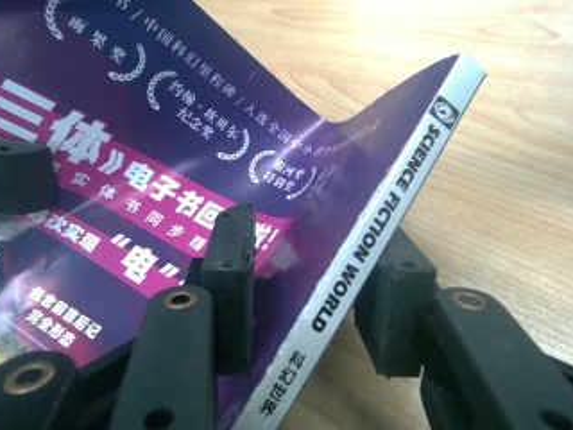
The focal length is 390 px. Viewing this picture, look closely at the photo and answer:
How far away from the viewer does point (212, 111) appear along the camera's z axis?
139 millimetres

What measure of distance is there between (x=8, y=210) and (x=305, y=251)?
0.102 meters

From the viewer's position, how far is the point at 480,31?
0.187m

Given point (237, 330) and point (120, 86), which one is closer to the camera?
point (237, 330)

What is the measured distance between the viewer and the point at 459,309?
0.066m

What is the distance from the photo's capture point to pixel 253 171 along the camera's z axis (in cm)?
13.6

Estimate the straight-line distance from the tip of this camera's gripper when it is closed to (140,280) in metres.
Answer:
0.054

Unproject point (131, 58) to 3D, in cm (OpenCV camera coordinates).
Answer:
(-5.2, -5.2, 12.7)

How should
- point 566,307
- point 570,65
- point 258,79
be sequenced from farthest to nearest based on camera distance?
point 570,65 → point 258,79 → point 566,307

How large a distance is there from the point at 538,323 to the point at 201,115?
0.123 metres

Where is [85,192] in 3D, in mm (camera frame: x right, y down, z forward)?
(-70, -8, 132)

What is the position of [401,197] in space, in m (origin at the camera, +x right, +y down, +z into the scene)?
(0.020, -0.003, 0.068)

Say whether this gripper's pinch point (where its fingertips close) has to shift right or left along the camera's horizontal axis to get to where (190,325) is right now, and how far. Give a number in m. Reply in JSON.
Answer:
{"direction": "left", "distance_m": 0.018}

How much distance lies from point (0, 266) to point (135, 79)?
76 mm

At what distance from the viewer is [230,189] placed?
0.451 ft

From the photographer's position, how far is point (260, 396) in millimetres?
61

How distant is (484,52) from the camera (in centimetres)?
17.8

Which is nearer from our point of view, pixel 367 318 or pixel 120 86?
pixel 367 318

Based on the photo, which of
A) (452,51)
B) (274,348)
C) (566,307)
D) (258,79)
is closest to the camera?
(274,348)

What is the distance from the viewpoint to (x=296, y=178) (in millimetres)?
119

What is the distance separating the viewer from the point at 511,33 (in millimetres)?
181

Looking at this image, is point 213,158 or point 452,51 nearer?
point 213,158

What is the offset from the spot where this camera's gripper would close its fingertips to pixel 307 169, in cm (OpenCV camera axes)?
(0.3, -2.0, 0.6)

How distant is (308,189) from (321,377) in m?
0.055

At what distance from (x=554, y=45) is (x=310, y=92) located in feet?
0.344

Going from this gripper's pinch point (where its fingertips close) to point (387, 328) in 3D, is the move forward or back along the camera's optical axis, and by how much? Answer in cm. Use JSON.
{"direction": "back", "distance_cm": 4.1}
